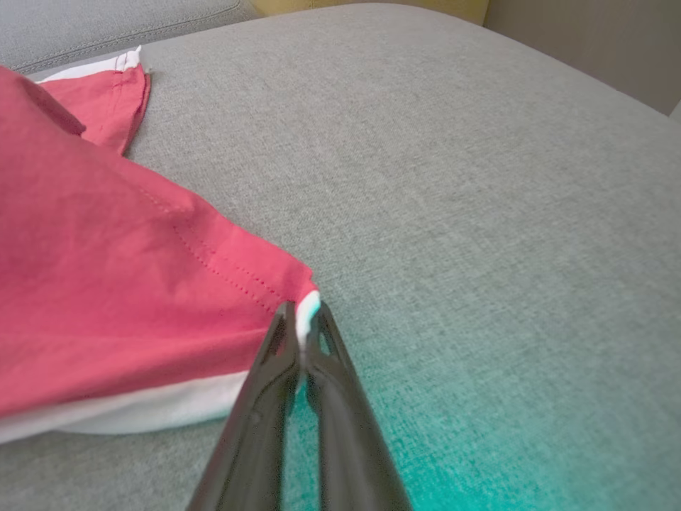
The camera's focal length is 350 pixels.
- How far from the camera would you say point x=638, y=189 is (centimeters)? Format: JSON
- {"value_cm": 15.9}
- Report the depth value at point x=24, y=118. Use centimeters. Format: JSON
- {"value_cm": 9.9}
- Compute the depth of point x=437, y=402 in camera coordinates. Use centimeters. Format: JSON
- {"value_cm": 9.5}
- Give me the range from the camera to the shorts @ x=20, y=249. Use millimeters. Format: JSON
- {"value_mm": 97}
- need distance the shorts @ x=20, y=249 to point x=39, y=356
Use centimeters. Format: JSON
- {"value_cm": 3.6}
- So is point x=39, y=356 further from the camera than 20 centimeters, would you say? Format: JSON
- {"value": false}
